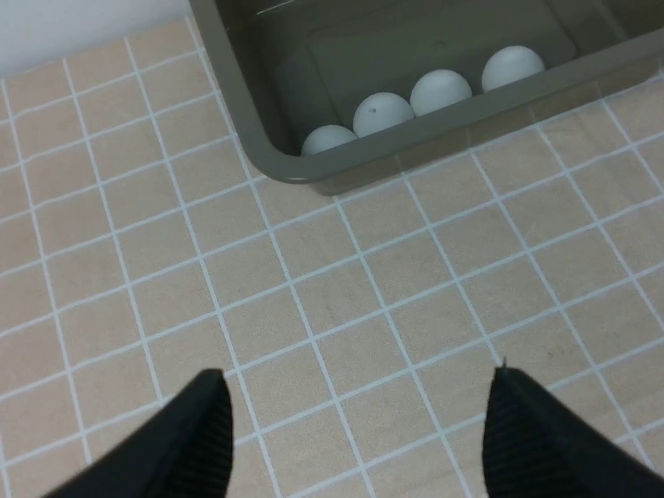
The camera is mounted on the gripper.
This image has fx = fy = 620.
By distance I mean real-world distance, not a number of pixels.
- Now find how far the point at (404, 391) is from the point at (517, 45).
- 9 in.
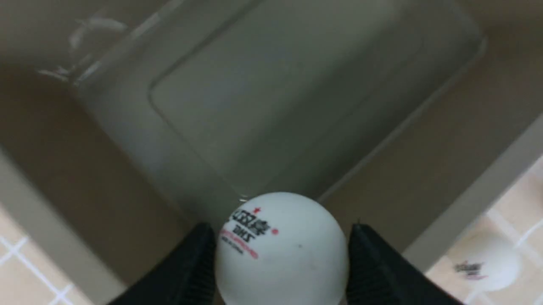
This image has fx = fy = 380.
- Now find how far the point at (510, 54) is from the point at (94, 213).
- 10 in.
